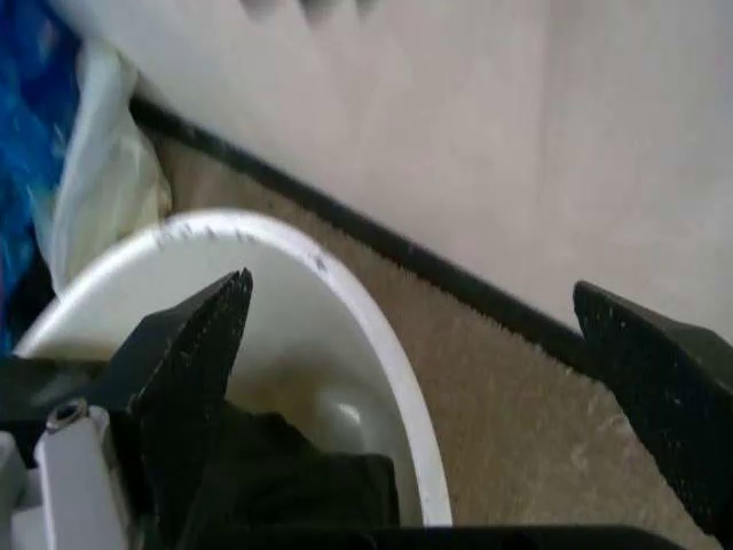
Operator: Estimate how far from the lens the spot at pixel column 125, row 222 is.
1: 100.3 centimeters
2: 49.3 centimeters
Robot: 2
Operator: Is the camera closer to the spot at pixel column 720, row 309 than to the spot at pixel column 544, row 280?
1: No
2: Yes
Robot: 2
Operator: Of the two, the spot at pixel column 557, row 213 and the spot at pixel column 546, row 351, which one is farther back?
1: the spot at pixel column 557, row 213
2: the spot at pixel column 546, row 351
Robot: 2
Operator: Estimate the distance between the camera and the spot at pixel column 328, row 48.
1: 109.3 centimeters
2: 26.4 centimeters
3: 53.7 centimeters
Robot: 2
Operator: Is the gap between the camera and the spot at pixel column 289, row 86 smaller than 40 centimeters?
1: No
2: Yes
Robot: 2
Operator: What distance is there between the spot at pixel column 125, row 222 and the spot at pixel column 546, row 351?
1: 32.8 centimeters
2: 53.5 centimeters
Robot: 2
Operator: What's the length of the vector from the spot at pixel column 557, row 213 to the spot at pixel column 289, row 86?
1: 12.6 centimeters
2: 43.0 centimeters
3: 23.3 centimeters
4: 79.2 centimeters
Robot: 3
